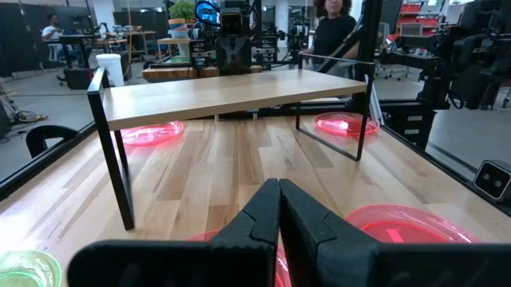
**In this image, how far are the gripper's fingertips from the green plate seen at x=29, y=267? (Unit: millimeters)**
336

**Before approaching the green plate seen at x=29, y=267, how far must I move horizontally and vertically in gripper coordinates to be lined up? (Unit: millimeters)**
263 to the left, 168 down

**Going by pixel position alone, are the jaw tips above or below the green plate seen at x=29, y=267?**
above

